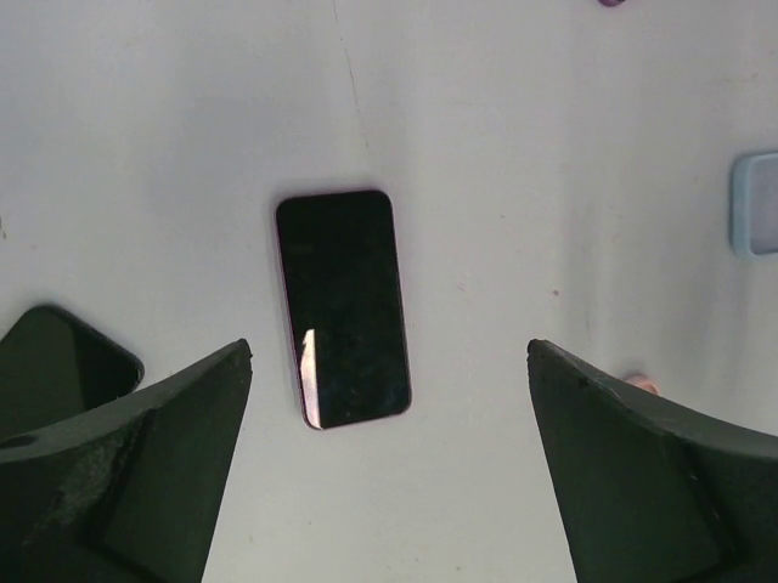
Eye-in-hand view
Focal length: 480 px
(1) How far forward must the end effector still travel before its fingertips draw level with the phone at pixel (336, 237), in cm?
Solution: 13.0 centimeters.
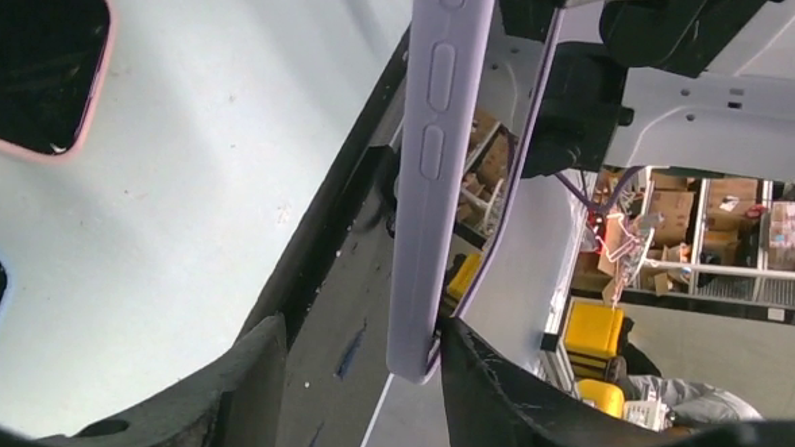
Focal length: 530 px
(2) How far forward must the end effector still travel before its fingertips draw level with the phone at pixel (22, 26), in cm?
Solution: 10.0 centimeters.
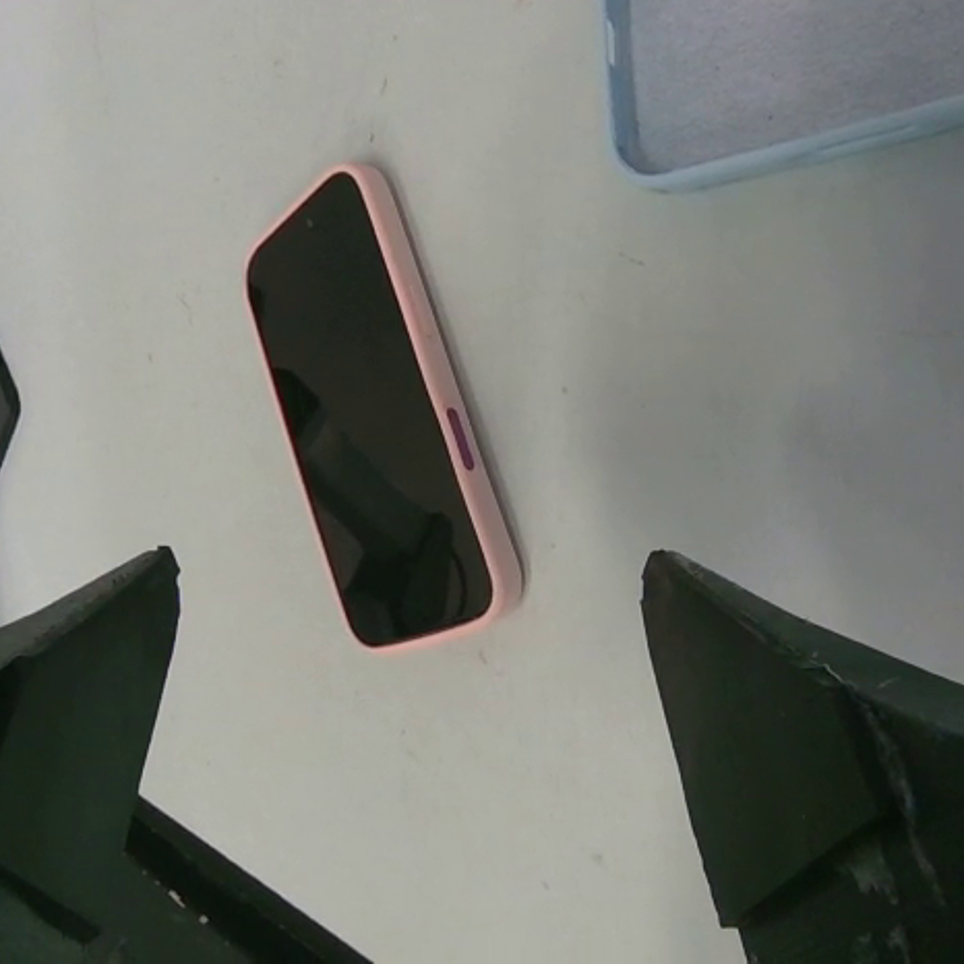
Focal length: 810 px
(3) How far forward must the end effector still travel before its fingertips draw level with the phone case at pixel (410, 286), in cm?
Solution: 11.3 centimeters.
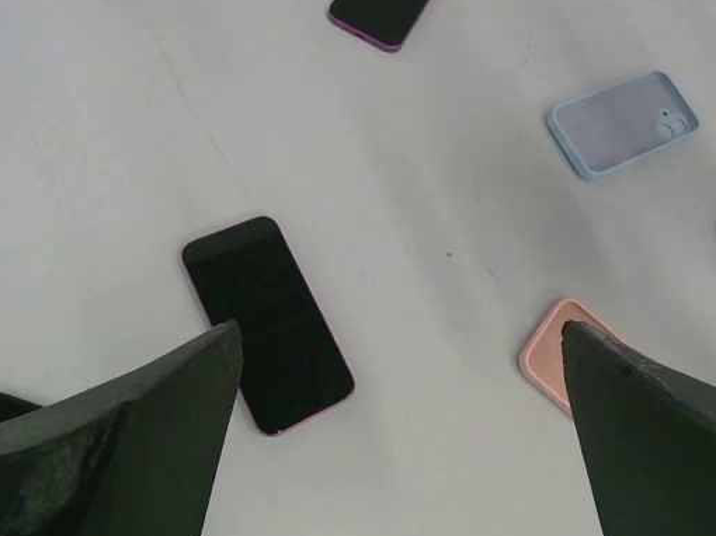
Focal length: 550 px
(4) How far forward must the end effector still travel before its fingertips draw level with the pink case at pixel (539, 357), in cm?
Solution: 13.3 centimeters.
